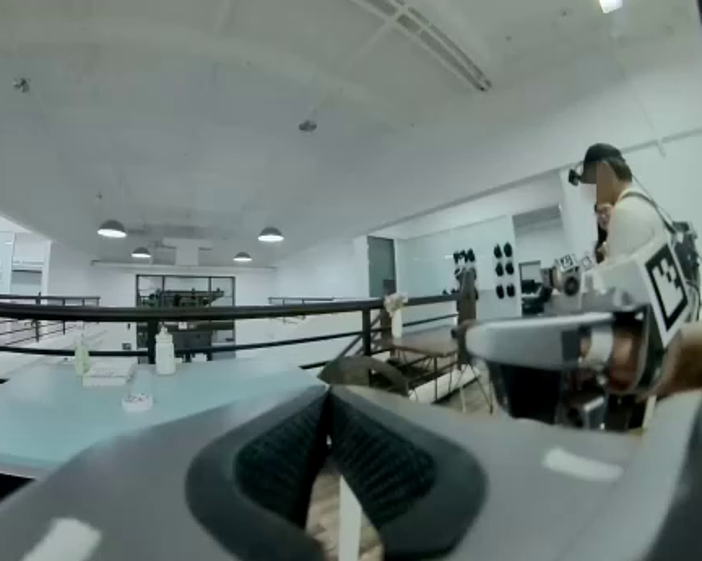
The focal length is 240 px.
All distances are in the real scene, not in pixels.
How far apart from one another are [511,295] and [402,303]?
3516 millimetres

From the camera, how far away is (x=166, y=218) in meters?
5.51

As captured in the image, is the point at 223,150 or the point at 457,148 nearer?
the point at 457,148

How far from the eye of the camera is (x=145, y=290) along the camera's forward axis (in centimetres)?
527.7

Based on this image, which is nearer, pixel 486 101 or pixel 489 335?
pixel 489 335

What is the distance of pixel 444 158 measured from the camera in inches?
125.39

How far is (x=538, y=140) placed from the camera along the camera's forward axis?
7.365ft

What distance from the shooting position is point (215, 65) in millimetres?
1925

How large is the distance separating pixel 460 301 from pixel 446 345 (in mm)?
1408

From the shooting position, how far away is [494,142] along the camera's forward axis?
8.629ft

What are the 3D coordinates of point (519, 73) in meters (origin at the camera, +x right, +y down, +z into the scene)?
(2.093, -2.401, 2.099)

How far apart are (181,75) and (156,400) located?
335.2cm

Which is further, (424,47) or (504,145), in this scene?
(504,145)

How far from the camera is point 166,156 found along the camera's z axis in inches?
128.60

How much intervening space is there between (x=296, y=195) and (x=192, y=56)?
3855 mm

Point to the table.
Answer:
[25, 428]

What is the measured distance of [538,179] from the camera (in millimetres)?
2447

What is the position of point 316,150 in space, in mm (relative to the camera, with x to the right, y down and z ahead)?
(-580, -2288, 3937)
